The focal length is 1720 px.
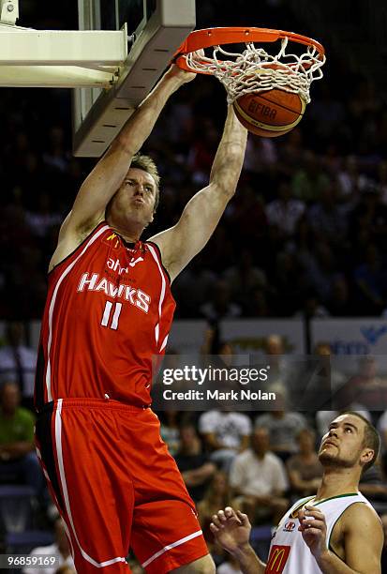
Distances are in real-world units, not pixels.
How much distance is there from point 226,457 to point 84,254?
6108 millimetres

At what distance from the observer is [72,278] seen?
22.3 feet

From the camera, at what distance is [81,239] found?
22.9 feet

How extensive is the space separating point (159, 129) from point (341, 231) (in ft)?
9.03

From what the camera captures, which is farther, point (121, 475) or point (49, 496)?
point (49, 496)

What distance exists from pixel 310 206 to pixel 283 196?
0.30 meters

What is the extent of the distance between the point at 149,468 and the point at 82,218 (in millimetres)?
1062

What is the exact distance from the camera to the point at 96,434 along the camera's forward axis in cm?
655

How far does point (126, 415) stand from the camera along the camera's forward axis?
669cm

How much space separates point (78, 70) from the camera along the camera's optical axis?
287 inches

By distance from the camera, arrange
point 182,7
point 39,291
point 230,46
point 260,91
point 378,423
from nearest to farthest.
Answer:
point 182,7 → point 260,91 → point 230,46 → point 378,423 → point 39,291

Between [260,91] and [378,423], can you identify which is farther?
[378,423]

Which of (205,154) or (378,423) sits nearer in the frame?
(378,423)

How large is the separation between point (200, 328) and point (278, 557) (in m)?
7.67

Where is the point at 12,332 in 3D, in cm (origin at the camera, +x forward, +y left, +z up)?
(1462, 154, -39)

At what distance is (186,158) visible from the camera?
1873cm

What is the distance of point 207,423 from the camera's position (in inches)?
514

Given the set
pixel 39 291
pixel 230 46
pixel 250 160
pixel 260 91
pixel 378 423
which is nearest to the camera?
pixel 260 91

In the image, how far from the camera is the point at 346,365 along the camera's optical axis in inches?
399

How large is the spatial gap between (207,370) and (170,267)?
205 cm

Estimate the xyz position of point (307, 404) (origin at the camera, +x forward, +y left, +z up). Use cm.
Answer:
(952, -63, -65)

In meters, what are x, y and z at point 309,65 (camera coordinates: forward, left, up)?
(7.53, -0.51, 0.97)

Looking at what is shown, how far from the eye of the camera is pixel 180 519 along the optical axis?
6.67 metres
